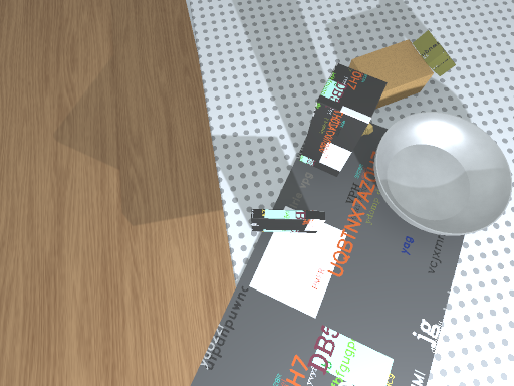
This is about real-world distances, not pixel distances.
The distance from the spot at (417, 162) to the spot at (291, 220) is 9.2 inches.
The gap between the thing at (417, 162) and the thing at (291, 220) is 3.6 inches.
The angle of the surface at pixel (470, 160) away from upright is 51 degrees.
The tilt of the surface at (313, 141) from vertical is 0 degrees.
